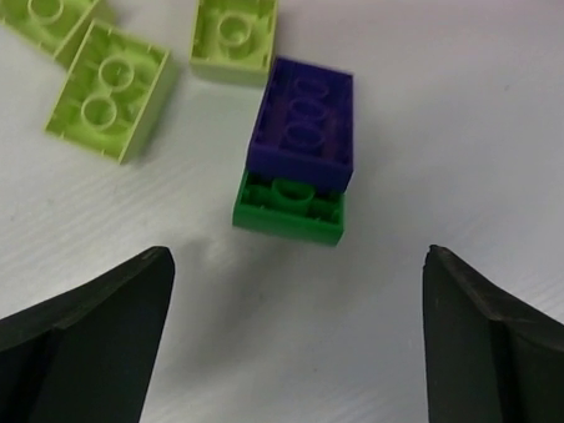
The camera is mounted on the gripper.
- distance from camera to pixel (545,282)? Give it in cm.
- Roughly 21.3 centimetres
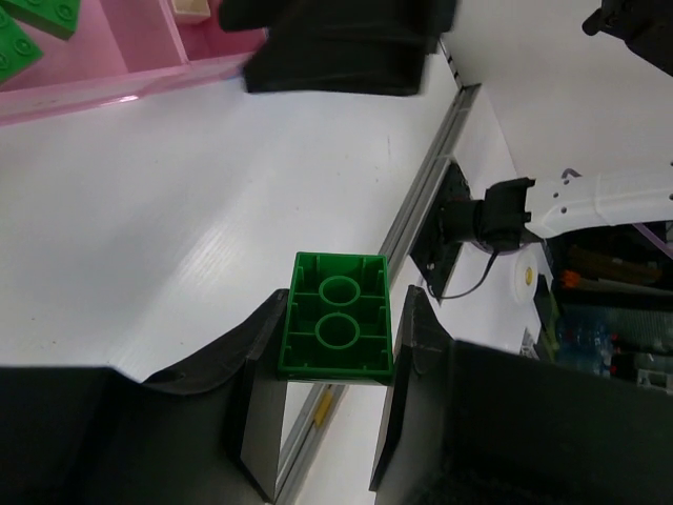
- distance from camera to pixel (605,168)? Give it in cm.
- Roughly 76.5 centimetres
